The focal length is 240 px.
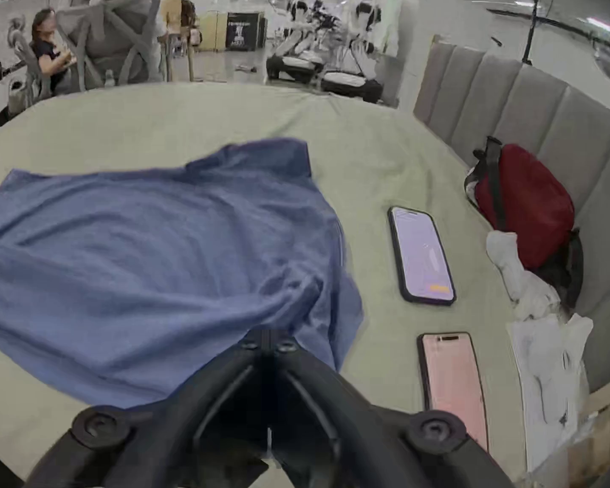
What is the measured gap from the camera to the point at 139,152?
35.1 cm

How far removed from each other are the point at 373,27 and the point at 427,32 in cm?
61.9

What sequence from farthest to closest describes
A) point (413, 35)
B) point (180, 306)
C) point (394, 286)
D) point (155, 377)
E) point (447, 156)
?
point (413, 35) → point (447, 156) → point (394, 286) → point (180, 306) → point (155, 377)

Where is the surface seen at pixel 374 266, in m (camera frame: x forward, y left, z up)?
(0.279, -0.082, -0.027)

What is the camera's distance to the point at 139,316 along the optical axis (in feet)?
0.53

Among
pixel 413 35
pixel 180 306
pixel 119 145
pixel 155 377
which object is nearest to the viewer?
pixel 155 377

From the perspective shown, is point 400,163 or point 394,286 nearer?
point 394,286

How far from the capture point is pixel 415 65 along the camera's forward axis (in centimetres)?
205.4

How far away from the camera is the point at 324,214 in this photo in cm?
30.2

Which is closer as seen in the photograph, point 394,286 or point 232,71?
point 394,286

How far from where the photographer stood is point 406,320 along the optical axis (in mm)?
238

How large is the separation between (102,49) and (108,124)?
0.69 m

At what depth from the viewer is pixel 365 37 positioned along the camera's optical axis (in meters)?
1.93

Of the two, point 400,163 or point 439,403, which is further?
point 400,163

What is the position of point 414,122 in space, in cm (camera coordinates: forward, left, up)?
(76.1, -41.6, 42.8)

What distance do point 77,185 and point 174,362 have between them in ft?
1.06

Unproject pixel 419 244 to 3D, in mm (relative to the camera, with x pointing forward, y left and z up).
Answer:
(310, -157, -3)

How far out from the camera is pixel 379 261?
28.6 centimetres

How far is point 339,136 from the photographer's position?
0.52 m

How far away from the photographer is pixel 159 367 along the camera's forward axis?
142 millimetres

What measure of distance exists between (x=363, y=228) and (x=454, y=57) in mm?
761

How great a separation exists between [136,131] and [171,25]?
1562mm

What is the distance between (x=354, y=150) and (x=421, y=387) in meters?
0.44
